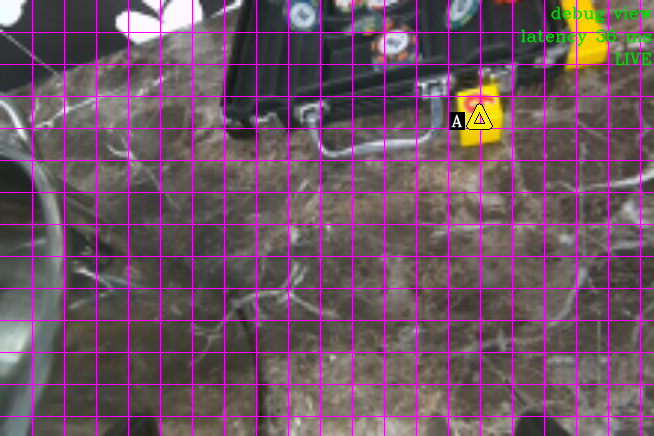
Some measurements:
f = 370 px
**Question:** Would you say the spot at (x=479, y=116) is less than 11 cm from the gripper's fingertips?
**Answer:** No

